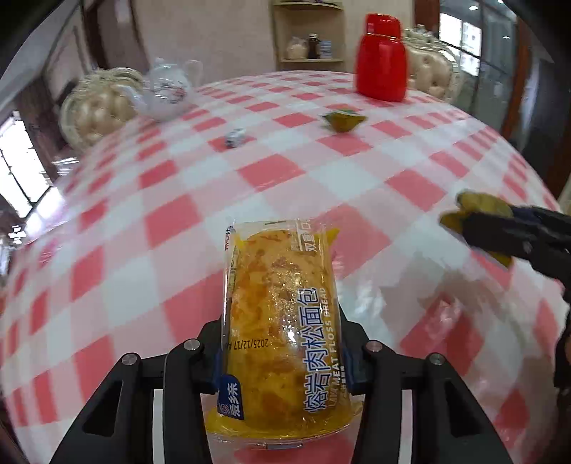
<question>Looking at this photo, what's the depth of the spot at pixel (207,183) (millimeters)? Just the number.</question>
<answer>214</answer>
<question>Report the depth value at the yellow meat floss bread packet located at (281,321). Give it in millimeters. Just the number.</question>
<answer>84</answer>
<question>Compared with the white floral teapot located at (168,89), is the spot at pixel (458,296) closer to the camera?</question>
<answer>yep</answer>
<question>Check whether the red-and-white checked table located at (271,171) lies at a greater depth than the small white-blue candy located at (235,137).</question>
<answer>nope</answer>
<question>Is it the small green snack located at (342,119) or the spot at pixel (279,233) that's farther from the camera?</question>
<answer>small green snack located at (342,119)</answer>
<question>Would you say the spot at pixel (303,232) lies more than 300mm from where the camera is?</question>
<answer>nope</answer>
